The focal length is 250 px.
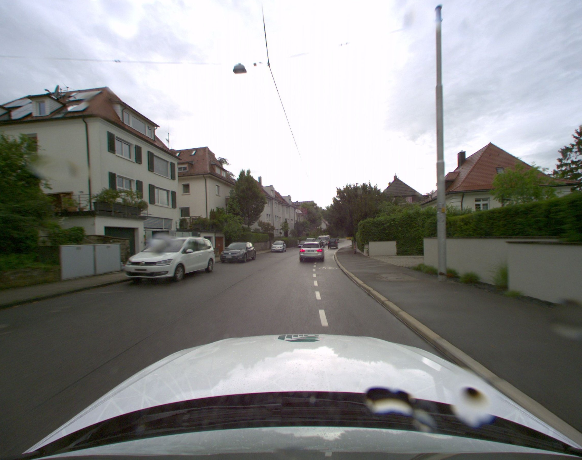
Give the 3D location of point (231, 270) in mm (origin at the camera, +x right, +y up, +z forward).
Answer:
(-2868, -1970, 12078)

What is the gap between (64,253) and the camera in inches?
360

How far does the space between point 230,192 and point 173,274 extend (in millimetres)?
25267

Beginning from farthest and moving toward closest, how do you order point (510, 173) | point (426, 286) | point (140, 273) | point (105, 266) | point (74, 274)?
point (510, 173)
point (105, 266)
point (74, 274)
point (140, 273)
point (426, 286)

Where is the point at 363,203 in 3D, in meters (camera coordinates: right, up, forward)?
(8.36, 2.95, 28.44)

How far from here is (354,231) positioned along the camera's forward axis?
29713mm

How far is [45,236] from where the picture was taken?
1013 cm

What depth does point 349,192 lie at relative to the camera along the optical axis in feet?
101

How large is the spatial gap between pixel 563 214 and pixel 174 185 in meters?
27.7

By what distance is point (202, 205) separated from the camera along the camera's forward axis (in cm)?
3228

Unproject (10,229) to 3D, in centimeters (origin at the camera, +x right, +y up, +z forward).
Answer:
(-931, 1, 845)

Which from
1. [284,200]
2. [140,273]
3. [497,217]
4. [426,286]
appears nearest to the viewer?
[426,286]

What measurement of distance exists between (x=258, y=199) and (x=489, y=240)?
96.4 feet

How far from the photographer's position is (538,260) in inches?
207

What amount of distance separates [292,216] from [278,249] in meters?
33.7

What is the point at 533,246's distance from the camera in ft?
17.6

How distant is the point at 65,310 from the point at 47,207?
8.06 metres

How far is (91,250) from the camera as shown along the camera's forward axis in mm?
10213

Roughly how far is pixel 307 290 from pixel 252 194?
93.3ft

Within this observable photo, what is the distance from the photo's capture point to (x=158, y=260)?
28.6 ft

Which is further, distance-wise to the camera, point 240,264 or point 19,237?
point 240,264

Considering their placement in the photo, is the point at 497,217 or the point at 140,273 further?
the point at 140,273
